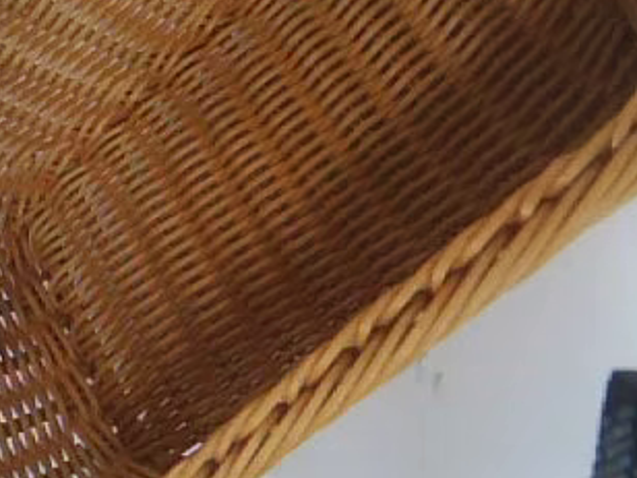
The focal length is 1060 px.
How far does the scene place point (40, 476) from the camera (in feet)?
1.154

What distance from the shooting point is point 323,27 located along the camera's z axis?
1.173ft

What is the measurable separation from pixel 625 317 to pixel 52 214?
0.215 metres

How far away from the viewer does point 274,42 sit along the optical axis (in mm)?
367

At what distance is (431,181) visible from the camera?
0.332 meters

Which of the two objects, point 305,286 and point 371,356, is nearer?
point 371,356

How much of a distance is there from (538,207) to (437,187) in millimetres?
103

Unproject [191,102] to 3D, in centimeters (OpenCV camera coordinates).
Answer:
(-4.6, -5.0, 38.2)

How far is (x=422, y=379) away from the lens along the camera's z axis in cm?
33.6

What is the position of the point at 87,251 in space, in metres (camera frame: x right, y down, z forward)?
(-0.088, 0.005, 0.399)

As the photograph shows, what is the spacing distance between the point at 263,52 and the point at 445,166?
82mm

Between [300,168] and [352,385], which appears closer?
[352,385]

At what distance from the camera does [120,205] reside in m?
0.393

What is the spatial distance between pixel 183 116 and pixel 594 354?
164 mm

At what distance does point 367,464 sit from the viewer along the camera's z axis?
13.54 inches

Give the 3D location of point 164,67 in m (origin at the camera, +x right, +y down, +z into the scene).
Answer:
(-0.057, -0.064, 0.386)

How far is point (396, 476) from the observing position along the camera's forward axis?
1.112ft

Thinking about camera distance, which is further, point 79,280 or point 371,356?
point 79,280

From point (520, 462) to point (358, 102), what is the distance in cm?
12.1

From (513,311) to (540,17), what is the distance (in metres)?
0.088

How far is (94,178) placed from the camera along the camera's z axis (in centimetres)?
40.1
